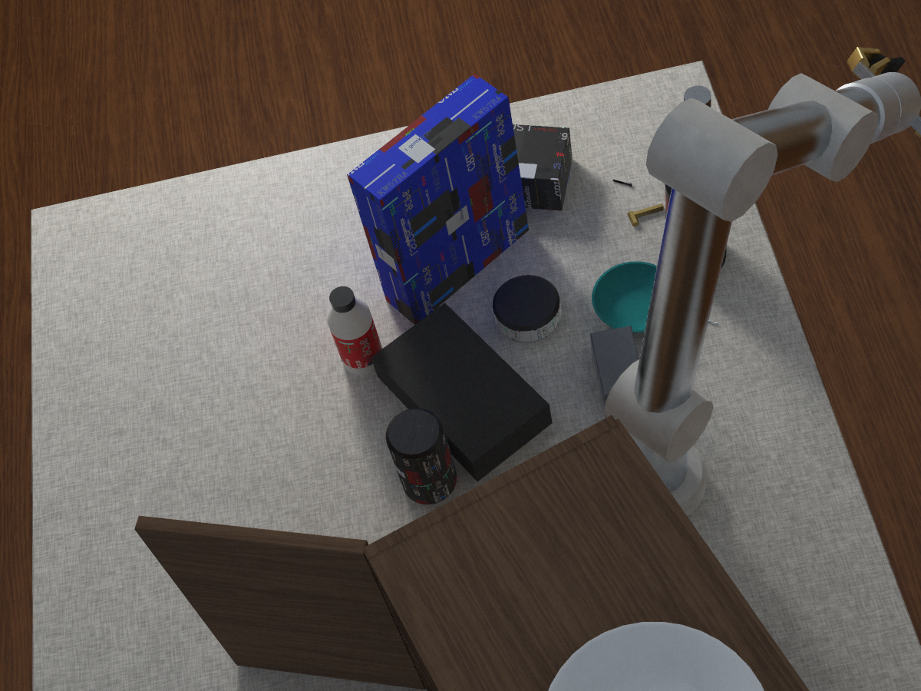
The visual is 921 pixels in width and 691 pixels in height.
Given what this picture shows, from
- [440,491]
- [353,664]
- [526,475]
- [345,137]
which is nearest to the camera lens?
[526,475]

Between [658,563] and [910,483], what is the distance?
4.920 feet

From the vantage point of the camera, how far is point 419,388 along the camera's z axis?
1.729 metres

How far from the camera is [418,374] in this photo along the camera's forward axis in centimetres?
174.0

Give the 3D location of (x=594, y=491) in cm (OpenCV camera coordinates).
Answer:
(11.9, 13.0, 127.3)

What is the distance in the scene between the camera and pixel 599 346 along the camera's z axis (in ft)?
5.643

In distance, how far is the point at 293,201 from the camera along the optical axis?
1976 millimetres

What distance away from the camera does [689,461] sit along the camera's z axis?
164.1 cm

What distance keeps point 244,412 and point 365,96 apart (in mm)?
1615

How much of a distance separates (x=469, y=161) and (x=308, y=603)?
0.581 m

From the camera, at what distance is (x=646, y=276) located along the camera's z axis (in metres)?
1.814

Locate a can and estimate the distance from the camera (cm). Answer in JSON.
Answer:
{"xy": [421, 456], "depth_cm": 159.5}

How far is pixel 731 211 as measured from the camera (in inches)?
49.43

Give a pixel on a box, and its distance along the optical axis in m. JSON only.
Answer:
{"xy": [463, 390], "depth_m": 1.719}

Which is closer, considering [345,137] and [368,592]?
[368,592]

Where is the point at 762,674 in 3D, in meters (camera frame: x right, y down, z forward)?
(0.246, 0.268, 1.164)

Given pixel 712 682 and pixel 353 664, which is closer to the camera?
pixel 712 682

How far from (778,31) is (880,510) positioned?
1.196 meters

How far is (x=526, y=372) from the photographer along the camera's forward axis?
1776 mm
